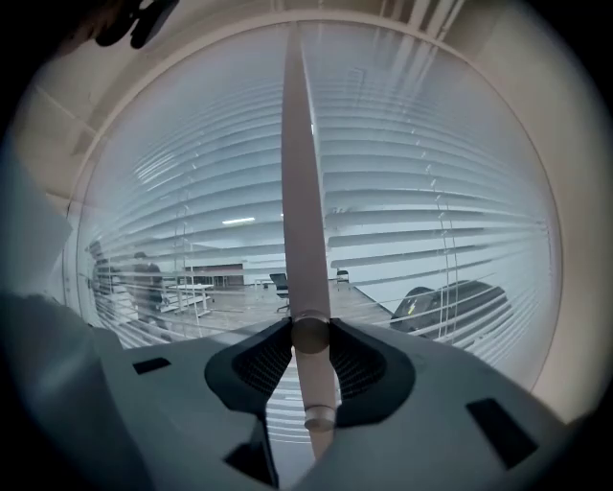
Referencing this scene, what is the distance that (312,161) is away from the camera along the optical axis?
127mm

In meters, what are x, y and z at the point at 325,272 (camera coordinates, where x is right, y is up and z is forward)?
(0.015, -0.023, 0.119)

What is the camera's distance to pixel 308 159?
5.02 inches

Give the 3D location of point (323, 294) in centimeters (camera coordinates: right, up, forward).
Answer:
(1.3, -4.1, 11.7)

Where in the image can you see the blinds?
(440, 201)

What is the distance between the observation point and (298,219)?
0.406 ft

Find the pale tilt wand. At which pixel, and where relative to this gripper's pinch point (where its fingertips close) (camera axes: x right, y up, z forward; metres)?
[299,191], offset (-0.001, 0.102, 0.019)

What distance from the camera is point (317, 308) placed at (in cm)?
11.6

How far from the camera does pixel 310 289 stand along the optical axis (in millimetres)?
118

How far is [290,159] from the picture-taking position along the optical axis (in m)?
0.128

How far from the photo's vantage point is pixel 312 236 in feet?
0.402

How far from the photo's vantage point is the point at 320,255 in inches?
4.77
